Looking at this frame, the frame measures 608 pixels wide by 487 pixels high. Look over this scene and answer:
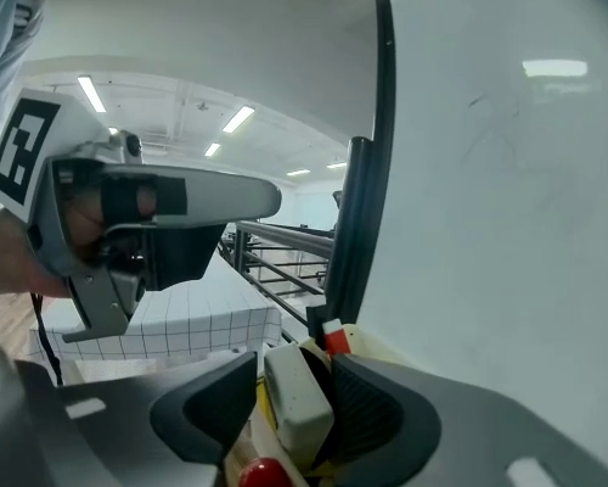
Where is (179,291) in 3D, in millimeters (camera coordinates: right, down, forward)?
(-505, 185, 640)

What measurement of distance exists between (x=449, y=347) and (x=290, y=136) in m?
5.14

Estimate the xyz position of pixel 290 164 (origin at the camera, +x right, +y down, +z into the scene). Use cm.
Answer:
(-38.6, -222.4, 505.9)

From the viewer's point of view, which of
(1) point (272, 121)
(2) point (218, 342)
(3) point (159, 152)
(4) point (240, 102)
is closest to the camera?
(2) point (218, 342)

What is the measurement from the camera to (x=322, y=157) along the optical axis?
4779mm

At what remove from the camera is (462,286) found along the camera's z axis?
0.10 meters

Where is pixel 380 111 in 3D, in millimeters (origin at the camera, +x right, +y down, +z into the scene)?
(68, -121, 145)

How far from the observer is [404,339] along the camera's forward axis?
123mm

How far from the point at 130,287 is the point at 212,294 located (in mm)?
661

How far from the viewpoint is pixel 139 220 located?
0.08 metres

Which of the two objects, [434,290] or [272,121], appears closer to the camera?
[434,290]

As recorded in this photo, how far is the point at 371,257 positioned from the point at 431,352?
0.09 m

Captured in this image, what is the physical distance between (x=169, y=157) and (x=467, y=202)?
641.9 cm

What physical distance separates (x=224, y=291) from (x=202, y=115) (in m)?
4.59

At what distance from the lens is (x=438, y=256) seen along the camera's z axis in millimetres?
110

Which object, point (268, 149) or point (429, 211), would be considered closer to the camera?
point (429, 211)

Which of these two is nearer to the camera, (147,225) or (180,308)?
(147,225)

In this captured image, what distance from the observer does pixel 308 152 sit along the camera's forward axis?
4840 millimetres

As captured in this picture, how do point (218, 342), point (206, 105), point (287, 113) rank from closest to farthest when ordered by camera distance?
point (218, 342), point (287, 113), point (206, 105)

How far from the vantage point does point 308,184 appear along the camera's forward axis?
5.14 meters

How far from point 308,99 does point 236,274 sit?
1786 mm

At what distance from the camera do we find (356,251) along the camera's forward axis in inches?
6.32

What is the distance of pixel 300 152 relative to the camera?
193.39 inches
